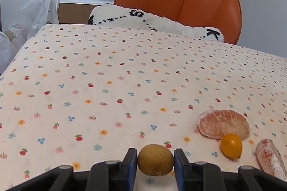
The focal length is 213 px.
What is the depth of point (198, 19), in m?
0.76
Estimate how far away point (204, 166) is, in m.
0.11
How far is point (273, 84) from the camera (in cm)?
39.7
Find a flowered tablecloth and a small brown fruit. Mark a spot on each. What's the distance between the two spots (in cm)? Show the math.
Flowered tablecloth: pixel (101, 72), depth ≈ 28.8 cm
Small brown fruit: pixel (155, 159), depth ≈ 14.5 cm
Difference in the image plane ≈ 11.2 cm
Depth difference = 28.8 - 14.5 = 14.3 cm
Straight-line distance = √(difference in the image plane² + depth difference²) = √(11.2² + 14.3²) = 18.2 cm
